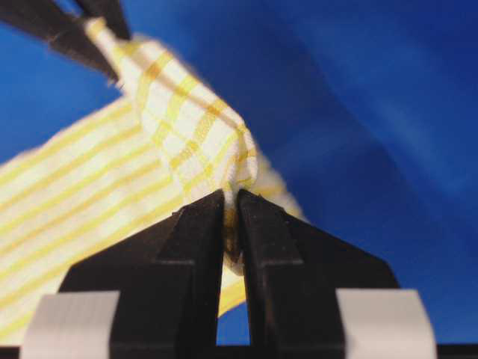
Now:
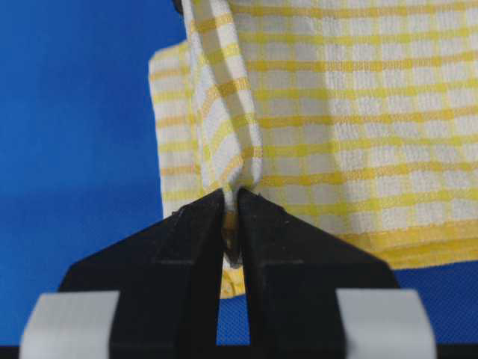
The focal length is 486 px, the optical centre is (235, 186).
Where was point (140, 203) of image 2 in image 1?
out of view
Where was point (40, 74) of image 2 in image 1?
out of view
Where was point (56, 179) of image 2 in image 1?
out of view
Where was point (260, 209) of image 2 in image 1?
on the gripper
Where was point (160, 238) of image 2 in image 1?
on the gripper
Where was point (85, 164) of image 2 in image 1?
out of view
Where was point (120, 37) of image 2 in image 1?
out of view
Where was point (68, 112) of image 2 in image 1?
out of view
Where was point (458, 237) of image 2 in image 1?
out of view
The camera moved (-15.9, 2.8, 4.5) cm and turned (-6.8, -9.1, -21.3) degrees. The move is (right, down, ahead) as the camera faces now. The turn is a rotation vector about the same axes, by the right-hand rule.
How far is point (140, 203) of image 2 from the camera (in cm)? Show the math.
Same point in image 1: out of view, so can't triangulate
Depth by eye ≈ 23.9 cm
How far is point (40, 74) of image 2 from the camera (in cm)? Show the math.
Same point in image 1: out of view, so can't triangulate
Depth by eye ≈ 27.1 cm
